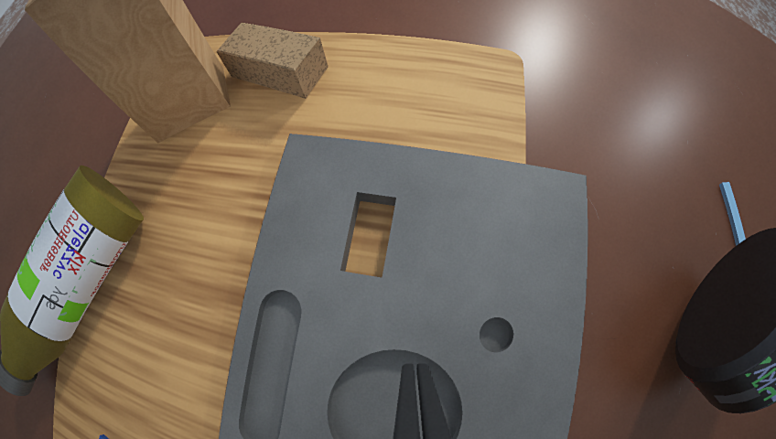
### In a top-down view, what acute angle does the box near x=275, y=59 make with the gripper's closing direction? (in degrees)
25

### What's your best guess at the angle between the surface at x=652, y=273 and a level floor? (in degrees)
0

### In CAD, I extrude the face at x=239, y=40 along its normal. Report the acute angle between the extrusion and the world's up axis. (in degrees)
0

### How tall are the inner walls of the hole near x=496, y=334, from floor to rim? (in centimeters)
0.7

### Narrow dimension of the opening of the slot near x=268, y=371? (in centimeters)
2.0

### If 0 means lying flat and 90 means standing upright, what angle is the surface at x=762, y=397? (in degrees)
62

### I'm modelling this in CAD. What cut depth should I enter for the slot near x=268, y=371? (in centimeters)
0.6

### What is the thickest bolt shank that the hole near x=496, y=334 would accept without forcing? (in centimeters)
1.5

